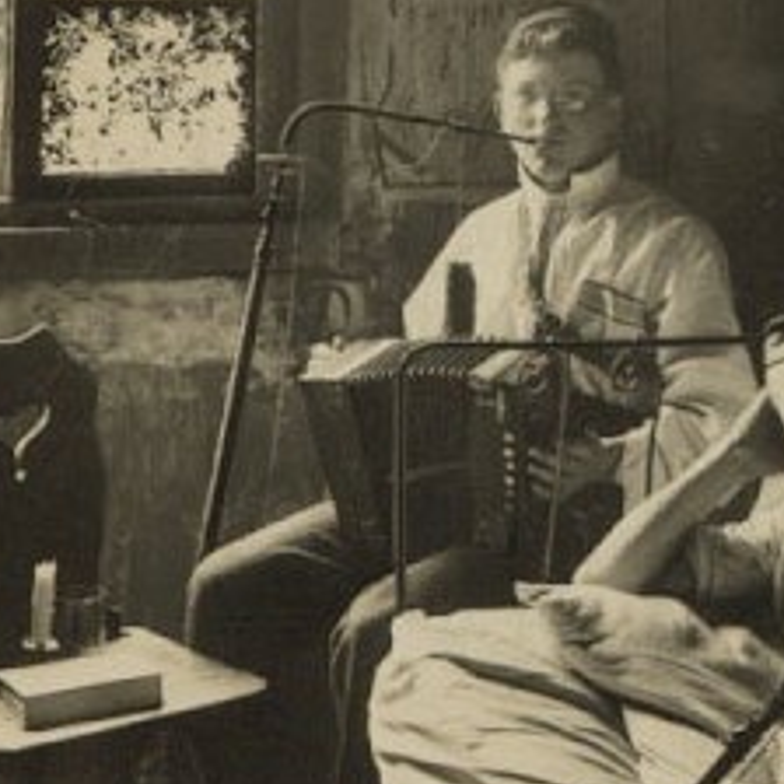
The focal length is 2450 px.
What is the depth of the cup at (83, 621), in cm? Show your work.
Endpoints: (80, 586), (80, 653)
True size ≈ 10.9 cm
Size in pixels = 653 - 586 = 67 px
Distance from the camera = focal length · true size / size in pixels = 2450 · 10.9 / 67 = 398.6 cm
